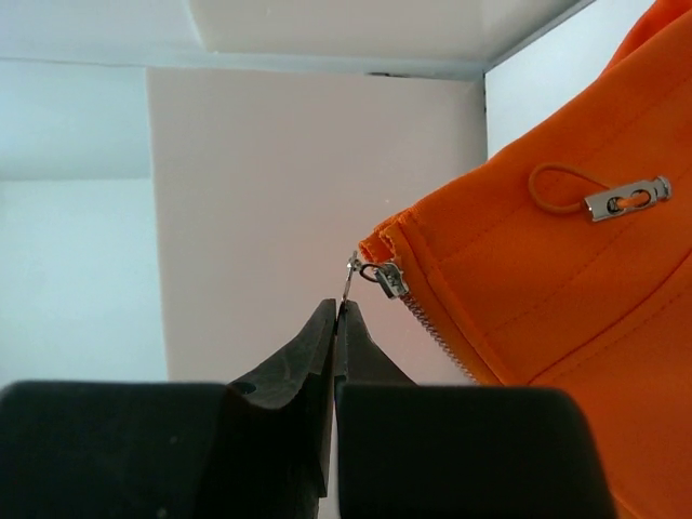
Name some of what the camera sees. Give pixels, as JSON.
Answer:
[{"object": "slider", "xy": [389, 281]}, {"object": "cord toggle", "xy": [626, 199]}]

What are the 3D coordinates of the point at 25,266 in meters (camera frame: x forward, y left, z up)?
(1.088, 0.856, -0.026)

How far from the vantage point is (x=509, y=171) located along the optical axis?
0.162 meters

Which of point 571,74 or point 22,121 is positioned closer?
point 571,74

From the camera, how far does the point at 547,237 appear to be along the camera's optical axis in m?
0.162

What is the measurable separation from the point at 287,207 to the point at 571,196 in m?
0.570

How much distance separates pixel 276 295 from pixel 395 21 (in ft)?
1.453

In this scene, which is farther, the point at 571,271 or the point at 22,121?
the point at 22,121

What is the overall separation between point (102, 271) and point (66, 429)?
4.203 ft

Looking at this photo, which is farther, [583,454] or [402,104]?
[402,104]

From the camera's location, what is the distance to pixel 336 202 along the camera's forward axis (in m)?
0.716

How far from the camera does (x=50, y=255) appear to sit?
3.609 ft

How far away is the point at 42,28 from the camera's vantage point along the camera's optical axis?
0.565m

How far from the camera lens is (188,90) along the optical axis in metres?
0.652

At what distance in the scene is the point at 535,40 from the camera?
61.1 cm

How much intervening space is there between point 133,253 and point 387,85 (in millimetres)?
828

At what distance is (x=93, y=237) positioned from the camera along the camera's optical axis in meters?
1.114

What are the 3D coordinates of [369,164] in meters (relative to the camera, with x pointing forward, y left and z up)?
(0.727, -0.024, 0.157)
